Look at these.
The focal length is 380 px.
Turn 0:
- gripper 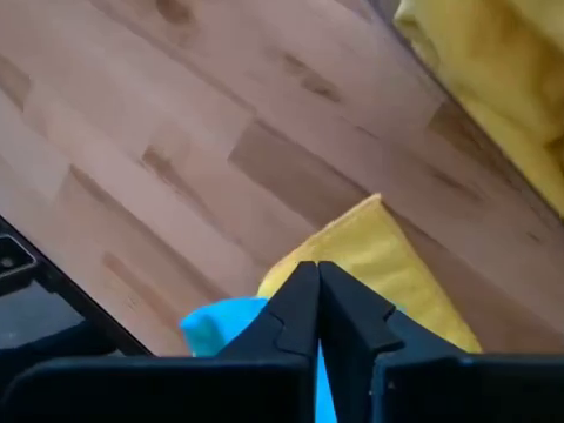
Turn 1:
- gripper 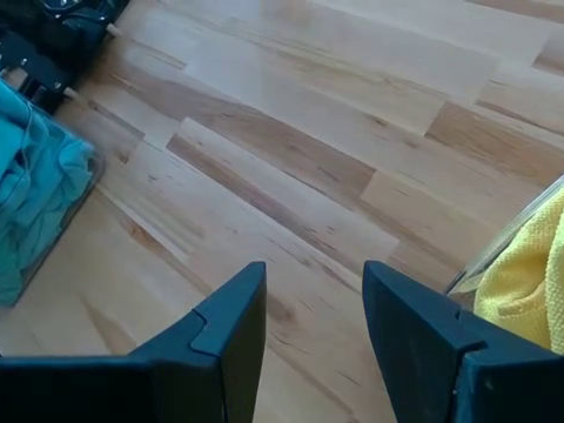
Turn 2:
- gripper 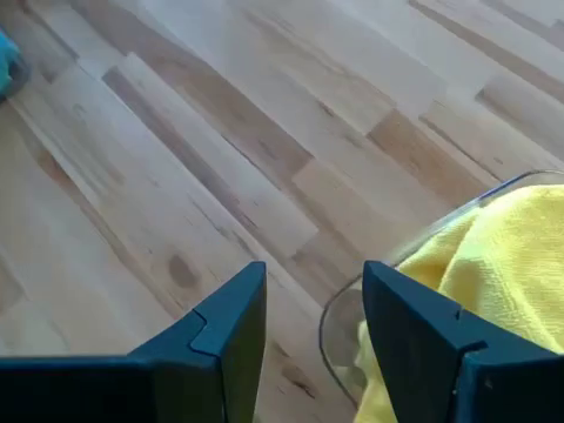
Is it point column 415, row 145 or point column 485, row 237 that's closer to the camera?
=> Point column 485, row 237
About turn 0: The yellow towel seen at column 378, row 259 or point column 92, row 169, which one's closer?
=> The yellow towel seen at column 378, row 259
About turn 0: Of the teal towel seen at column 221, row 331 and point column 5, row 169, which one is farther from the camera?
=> Point column 5, row 169
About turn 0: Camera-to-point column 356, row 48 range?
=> 10.0 in
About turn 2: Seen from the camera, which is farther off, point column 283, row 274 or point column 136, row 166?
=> Point column 136, row 166
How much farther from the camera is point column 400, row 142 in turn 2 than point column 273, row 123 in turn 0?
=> 2.2 in
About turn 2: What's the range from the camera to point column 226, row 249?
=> 12.9 in
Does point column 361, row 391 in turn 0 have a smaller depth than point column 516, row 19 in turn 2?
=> Yes
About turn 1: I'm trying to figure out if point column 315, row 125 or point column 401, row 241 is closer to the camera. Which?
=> Point column 401, row 241
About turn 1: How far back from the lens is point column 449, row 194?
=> 12.2 in
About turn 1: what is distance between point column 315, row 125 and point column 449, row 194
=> 5.6 in
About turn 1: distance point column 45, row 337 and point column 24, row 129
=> 9.3 in
